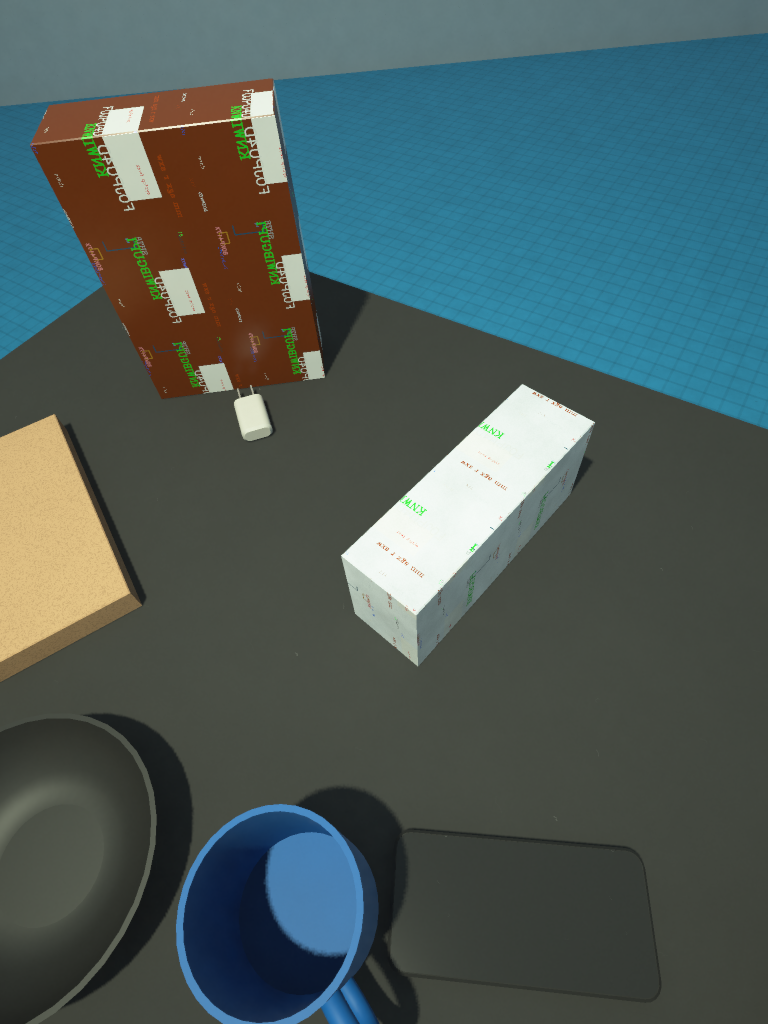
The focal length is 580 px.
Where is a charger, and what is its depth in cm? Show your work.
Pixel: (252, 417)
Edge pixels: (237, 417), (265, 408)
Size in pixels = sqrt((265 - 237)**2 + (417 - 408)**2) = 29 px
True size ~ 2.6 cm
Distance from the camera = focal length * true size / size in pixels = 580 * 2.6 / 29 = 52.0 cm
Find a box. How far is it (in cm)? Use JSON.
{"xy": [465, 521], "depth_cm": 36.6}
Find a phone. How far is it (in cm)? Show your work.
Pixel: (522, 915)
Edge pixels: (390, 904), (653, 926)
Size in pixels = sqrt((653 - 390)**2 + (926 - 904)**2) = 264 px
True size ~ 14.0 cm
Distance from the camera = focal length * true size / size in pixels = 580 * 14.0 / 264 = 30.8 cm
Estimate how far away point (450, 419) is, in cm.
53.3
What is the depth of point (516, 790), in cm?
35.8
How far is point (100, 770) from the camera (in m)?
0.367
